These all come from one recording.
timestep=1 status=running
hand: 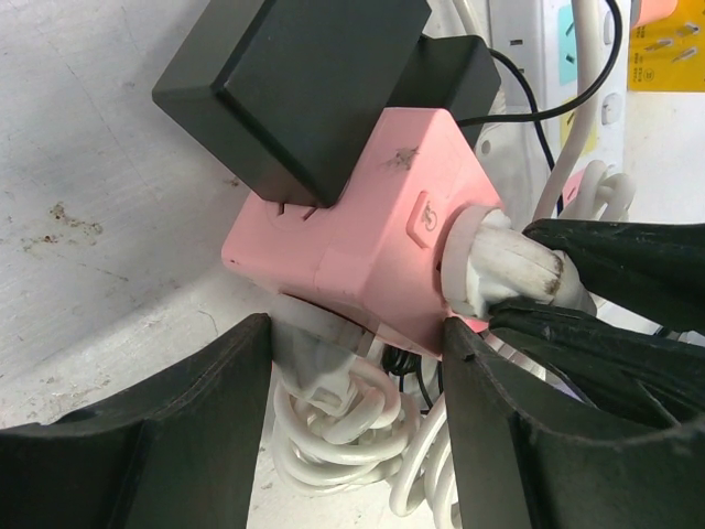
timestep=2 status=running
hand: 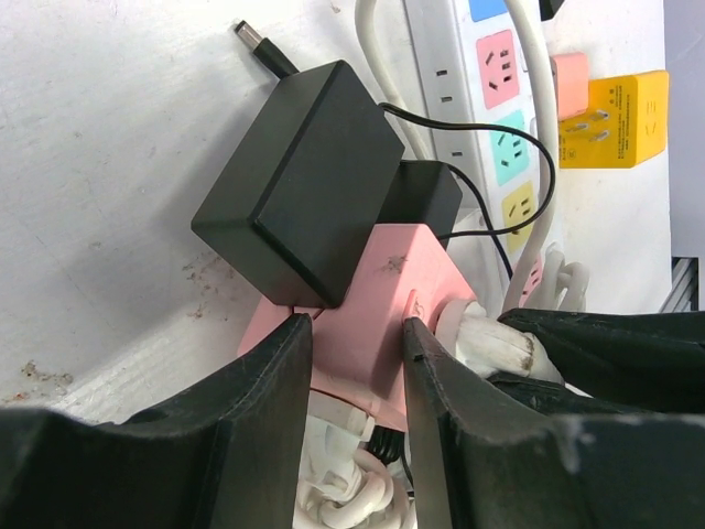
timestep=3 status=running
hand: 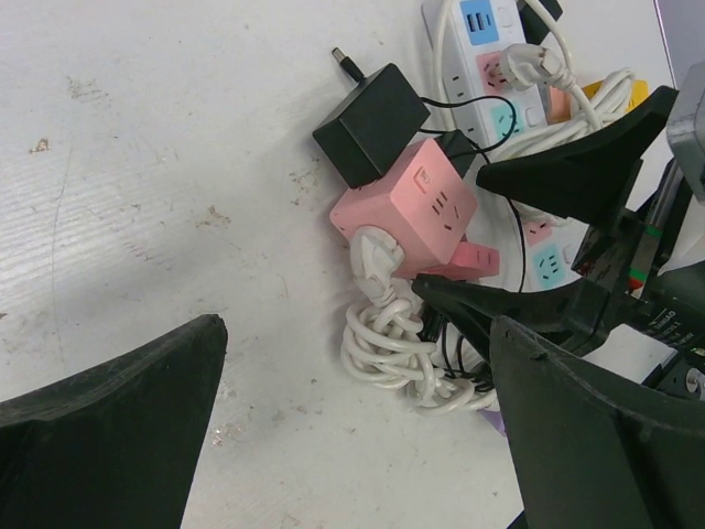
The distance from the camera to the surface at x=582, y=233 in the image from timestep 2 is 0.401 m.
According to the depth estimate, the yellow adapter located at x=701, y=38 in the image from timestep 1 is 0.274 m from the camera.
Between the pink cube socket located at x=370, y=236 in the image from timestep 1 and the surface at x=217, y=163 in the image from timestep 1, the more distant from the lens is the surface at x=217, y=163 in the image from timestep 1.
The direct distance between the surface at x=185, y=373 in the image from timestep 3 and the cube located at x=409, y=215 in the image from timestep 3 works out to 0.179 m.
